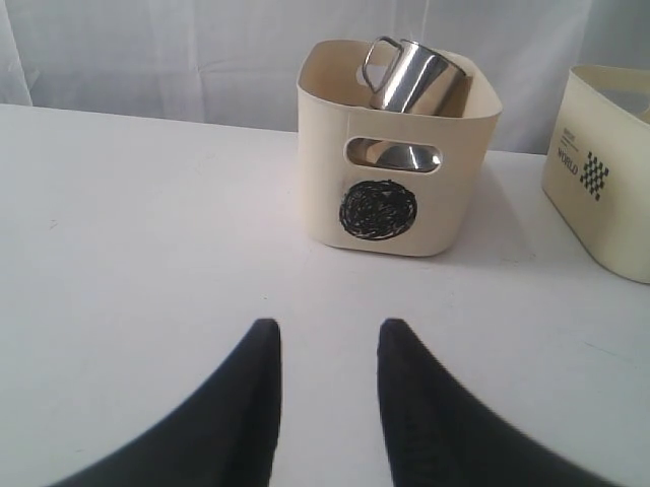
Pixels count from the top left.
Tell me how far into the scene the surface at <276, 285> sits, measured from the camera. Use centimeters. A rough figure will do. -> 42 cm.
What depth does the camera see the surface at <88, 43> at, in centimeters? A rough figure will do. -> 72 cm.
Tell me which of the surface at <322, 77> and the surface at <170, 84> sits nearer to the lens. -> The surface at <322, 77>.
